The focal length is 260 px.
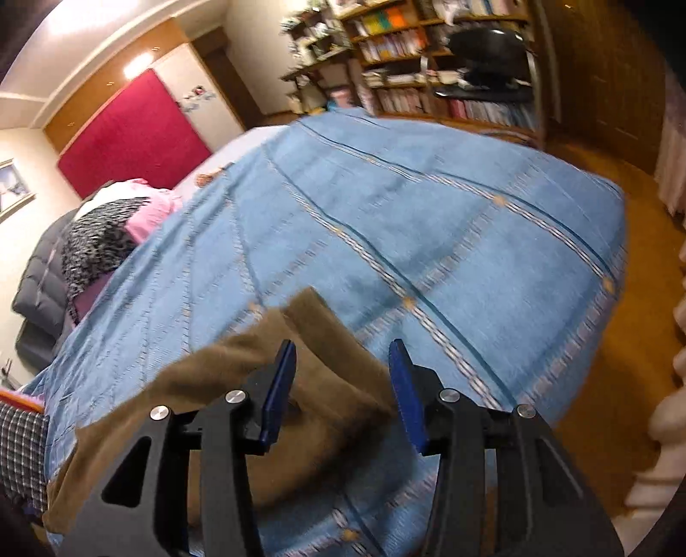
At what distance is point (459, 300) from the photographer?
0.616 ft

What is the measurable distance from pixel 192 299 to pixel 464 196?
0.419 meters

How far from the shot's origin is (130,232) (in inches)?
35.56

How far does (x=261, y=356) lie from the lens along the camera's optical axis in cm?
19.2

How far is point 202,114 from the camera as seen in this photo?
276.0cm

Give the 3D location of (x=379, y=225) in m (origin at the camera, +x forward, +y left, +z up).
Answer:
(0.277, -0.042, 0.059)

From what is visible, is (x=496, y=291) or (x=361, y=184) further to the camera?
(x=361, y=184)

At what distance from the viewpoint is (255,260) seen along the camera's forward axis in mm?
368

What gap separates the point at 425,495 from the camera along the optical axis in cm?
12.1

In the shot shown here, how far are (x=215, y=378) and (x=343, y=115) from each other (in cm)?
74.3

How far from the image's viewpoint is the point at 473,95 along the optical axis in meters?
0.834

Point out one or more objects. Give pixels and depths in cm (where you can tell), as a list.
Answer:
- dark chair (485, 48)
- bedspread (428, 223): 24.7 cm
- pants (317, 339): 19.8 cm

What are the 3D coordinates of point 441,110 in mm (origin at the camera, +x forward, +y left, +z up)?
(1691, -821, 1379)

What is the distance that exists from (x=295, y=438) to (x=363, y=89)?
273.9cm

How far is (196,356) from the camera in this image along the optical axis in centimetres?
20.2

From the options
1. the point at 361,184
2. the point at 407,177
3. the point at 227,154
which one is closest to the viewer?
the point at 407,177

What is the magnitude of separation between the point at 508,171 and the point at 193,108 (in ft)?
13.128

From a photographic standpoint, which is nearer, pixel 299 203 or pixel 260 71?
pixel 299 203
